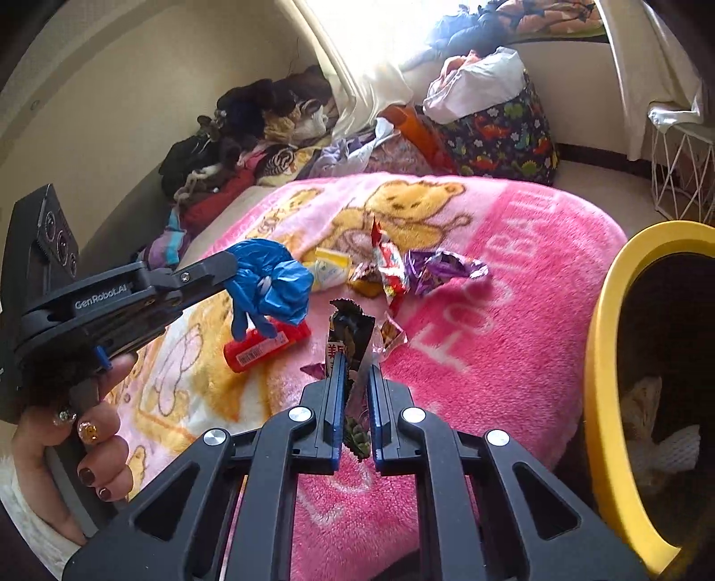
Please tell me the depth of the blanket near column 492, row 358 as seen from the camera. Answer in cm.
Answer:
About 17.3 centimeters
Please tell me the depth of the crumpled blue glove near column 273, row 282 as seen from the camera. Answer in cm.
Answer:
About 16.9 centimeters
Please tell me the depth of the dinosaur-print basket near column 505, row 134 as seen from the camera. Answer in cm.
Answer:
About 79.9 centimeters
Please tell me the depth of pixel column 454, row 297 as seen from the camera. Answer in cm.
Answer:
About 22.5 centimeters
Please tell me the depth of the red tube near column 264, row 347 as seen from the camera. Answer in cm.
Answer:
About 25.6 centimeters
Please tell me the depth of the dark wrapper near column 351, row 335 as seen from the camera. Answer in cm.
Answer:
About 11.3 centimeters
